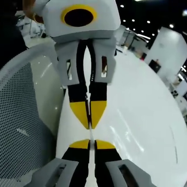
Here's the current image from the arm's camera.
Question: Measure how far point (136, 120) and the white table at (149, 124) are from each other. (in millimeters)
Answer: Just about 85 mm.

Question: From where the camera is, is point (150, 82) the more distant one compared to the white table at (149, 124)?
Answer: Yes

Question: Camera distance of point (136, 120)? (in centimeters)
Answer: Approximately 26 cm.

